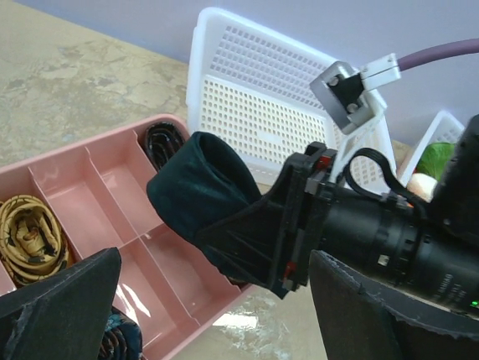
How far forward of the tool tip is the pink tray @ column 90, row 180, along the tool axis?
approximately 196 millimetres
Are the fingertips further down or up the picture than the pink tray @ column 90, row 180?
down
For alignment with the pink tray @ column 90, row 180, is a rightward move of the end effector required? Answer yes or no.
no
